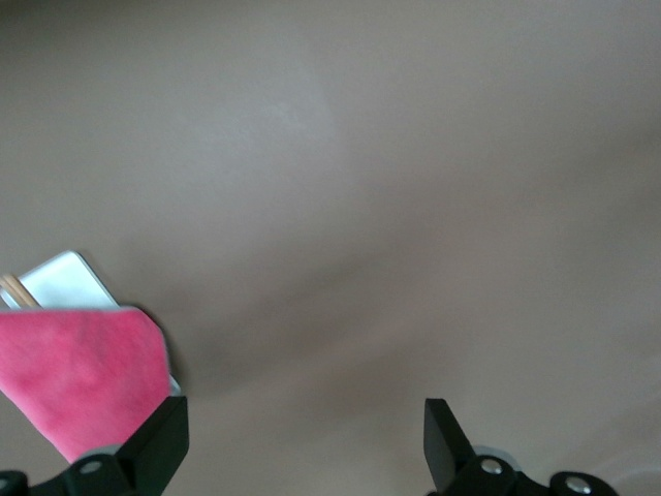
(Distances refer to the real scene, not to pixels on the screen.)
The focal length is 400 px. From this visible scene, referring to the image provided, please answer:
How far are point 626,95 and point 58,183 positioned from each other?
0.783 meters

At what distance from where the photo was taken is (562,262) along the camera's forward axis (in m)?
0.621

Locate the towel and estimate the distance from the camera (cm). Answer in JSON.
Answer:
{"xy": [88, 383], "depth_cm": 44.3}

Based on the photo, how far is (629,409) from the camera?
2.319 feet

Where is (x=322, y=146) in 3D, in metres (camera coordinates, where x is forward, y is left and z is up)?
(0.528, 0.014, 0.140)

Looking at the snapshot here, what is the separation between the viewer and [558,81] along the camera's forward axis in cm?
55.7

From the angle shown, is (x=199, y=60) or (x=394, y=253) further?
(x=394, y=253)

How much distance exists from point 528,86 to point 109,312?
0.630m

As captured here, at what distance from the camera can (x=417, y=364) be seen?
2.036ft

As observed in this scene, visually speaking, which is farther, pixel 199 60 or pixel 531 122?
pixel 531 122

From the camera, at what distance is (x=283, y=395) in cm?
59.8

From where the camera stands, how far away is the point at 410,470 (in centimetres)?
66.2

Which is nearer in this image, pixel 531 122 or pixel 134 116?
pixel 134 116

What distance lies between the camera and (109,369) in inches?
18.28

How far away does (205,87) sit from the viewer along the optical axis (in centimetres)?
49.1

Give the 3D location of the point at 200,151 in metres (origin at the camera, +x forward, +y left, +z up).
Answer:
(0.506, 0.169, 0.128)

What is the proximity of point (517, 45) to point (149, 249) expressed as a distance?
22.21 inches

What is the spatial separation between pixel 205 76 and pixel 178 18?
7.0 cm
